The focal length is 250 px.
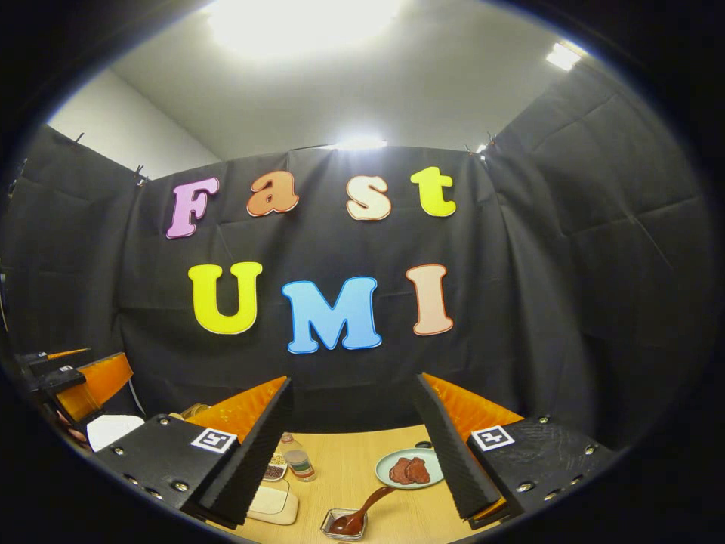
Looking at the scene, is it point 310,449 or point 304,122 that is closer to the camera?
point 310,449

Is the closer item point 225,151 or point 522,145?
point 522,145

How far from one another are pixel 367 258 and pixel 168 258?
2.726 ft

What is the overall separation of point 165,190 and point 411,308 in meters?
1.227

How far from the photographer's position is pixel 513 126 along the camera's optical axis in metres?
0.821

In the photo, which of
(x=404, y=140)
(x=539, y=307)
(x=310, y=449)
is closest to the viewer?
(x=310, y=449)

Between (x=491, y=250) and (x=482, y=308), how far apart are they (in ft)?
0.937

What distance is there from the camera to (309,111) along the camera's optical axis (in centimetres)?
179.7

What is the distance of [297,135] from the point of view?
2158 millimetres

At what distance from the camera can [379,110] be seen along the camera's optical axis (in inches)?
73.11

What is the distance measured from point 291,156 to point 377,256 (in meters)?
0.698

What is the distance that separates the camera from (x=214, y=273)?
817 millimetres

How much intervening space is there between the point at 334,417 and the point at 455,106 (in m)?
2.831

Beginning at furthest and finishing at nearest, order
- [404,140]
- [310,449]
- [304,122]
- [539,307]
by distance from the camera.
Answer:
[404,140], [304,122], [539,307], [310,449]

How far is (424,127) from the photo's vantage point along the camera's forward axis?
82.34 inches

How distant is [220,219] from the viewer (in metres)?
0.888

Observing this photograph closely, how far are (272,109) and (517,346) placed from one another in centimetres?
271.2

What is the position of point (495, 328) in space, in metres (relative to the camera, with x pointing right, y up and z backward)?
(0.540, -0.254, -0.848)

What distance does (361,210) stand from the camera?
95.7cm

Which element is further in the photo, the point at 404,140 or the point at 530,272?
the point at 404,140

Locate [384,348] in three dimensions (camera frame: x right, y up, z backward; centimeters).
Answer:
(8.1, -30.9, -82.1)

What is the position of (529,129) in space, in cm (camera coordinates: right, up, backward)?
(78.0, 74.9, -71.9)

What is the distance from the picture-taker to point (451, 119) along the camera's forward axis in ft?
6.309
